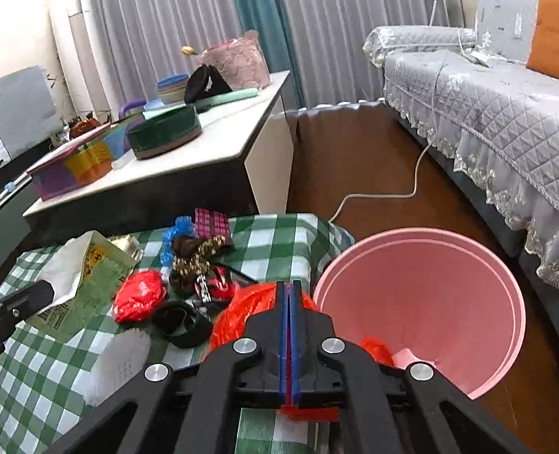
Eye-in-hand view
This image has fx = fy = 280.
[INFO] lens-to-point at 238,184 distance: 390 mm
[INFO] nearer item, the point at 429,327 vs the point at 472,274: The point at 472,274
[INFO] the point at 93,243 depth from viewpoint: 162 mm
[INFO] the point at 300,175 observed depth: 1192 mm
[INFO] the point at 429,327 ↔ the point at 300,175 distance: 887 mm
